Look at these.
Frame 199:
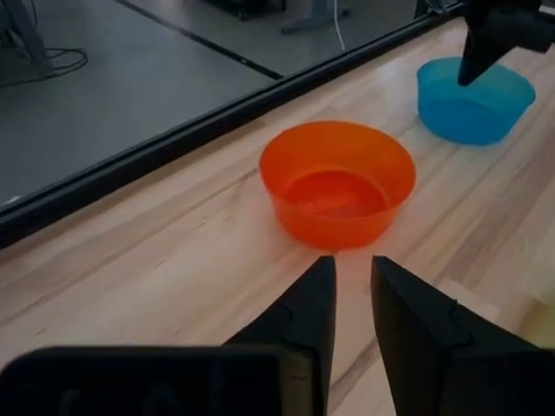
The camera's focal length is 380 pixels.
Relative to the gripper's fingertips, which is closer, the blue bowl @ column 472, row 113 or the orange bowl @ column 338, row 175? orange bowl
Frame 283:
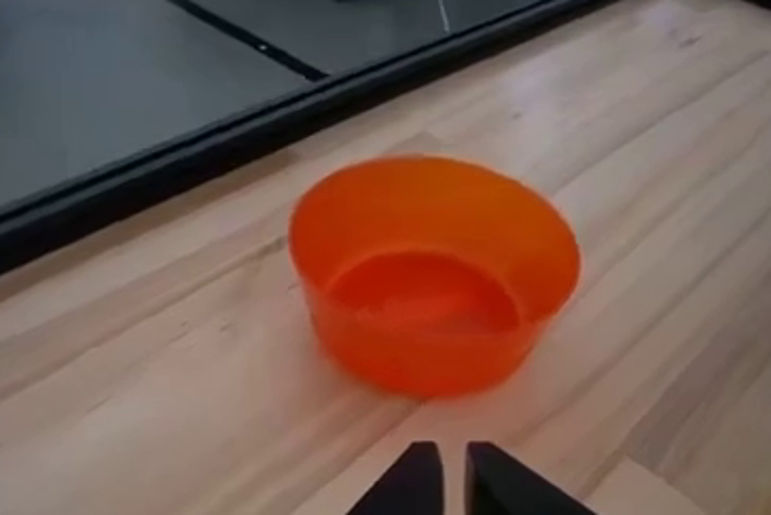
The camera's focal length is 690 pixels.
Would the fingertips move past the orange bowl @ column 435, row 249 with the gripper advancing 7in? no
